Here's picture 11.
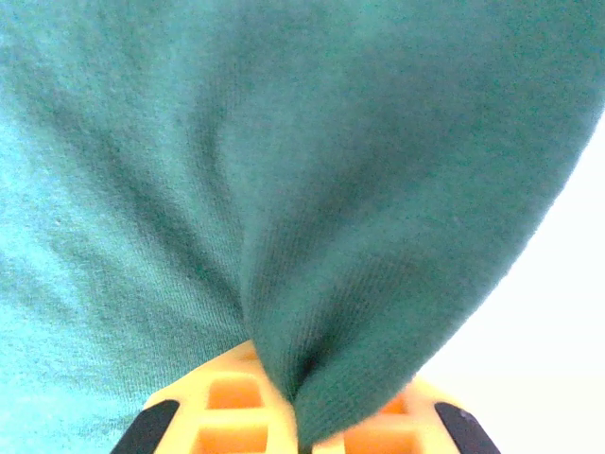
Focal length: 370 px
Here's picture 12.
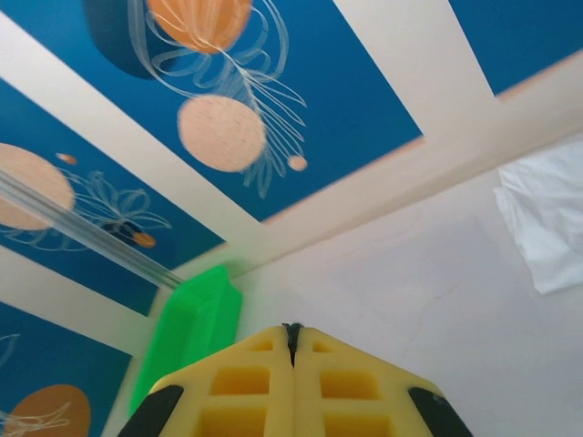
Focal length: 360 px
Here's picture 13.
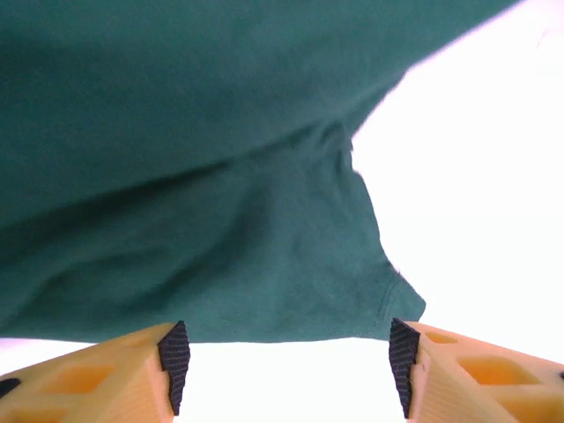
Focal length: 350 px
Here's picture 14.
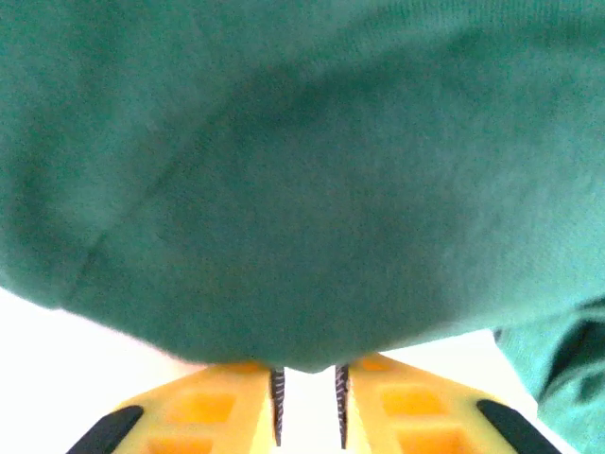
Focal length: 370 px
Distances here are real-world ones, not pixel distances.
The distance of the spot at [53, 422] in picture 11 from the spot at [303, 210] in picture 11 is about 10 cm.
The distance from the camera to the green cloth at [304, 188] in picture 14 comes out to 8 cm.
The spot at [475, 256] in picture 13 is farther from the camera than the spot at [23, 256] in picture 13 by 11 cm.
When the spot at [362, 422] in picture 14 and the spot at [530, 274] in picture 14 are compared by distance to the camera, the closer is the spot at [362, 422] in picture 14.
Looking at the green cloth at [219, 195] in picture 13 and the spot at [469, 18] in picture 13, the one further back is the spot at [469, 18] in picture 13.
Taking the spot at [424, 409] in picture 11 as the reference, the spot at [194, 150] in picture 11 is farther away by 3 cm.
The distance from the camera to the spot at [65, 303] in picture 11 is 10 cm.
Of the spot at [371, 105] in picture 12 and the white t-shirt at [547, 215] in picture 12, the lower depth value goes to the white t-shirt at [547, 215] in picture 12.
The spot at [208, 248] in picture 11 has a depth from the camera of 9 cm.
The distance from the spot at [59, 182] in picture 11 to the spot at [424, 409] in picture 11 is 10 cm.
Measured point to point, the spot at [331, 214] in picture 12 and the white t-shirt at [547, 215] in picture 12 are 41 cm apart.
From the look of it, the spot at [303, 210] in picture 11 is 8 cm from the camera.
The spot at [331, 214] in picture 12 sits 82 cm from the camera.
